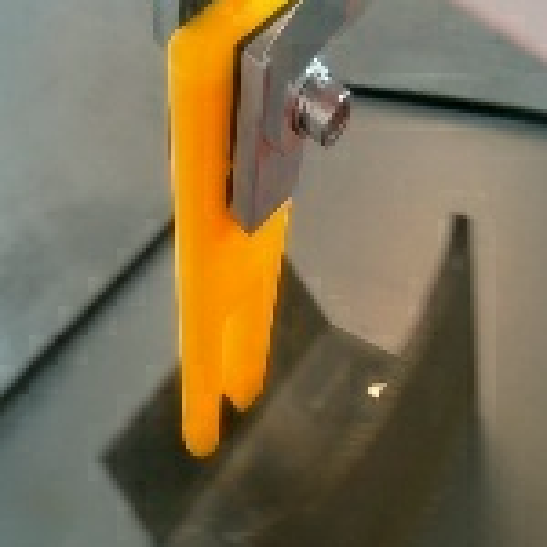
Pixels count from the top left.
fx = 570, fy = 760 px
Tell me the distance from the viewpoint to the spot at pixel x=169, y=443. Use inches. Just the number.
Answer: 9.8
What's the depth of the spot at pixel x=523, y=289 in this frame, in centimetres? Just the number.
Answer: 28.9
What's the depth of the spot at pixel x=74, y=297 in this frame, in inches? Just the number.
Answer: 13.9
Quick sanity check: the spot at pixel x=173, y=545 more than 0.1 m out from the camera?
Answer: Yes
